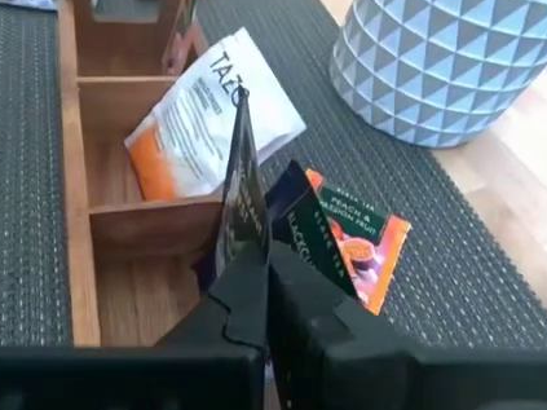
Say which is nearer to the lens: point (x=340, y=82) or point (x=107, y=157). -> point (x=107, y=157)
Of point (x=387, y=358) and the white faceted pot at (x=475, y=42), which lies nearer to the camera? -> point (x=387, y=358)
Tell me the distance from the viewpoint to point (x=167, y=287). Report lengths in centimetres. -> 18.7
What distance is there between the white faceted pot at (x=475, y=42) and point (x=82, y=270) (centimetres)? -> 24.0
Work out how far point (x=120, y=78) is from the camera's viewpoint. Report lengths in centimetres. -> 19.7
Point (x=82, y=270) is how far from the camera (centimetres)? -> 13.6
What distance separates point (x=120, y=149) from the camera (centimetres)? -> 22.3
